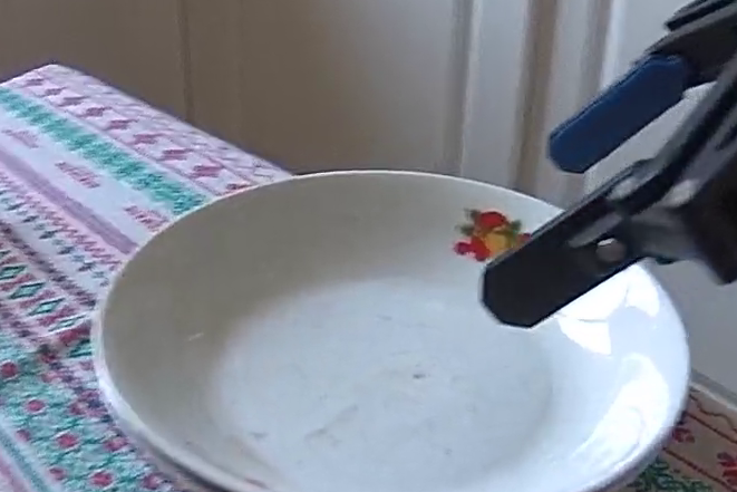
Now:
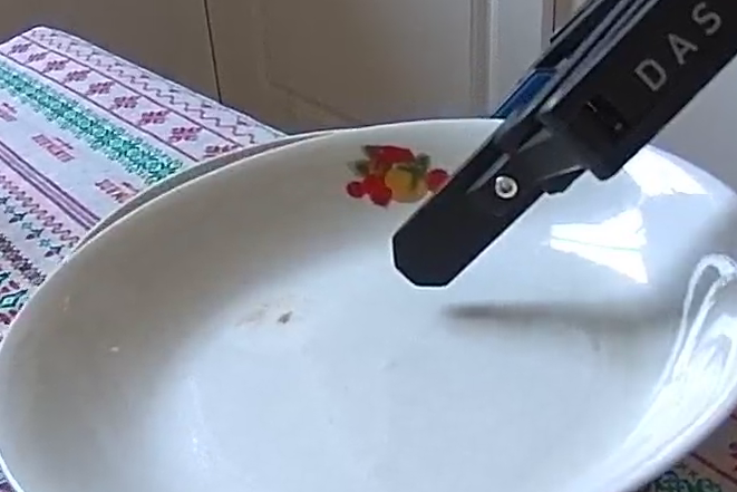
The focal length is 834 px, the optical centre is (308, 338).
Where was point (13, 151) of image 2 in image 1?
[38, 174]
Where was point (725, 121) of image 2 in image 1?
hidden
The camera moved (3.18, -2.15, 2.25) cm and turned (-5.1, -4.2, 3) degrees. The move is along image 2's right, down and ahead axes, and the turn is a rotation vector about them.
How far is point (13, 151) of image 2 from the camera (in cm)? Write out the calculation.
Match in image 1: (38, 174)
Lens distortion: too large to triangulate
Depth ≈ 39.0 cm
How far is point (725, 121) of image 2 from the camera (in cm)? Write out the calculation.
Match in image 1: hidden, so can't triangulate
Depth ≈ 67.2 cm
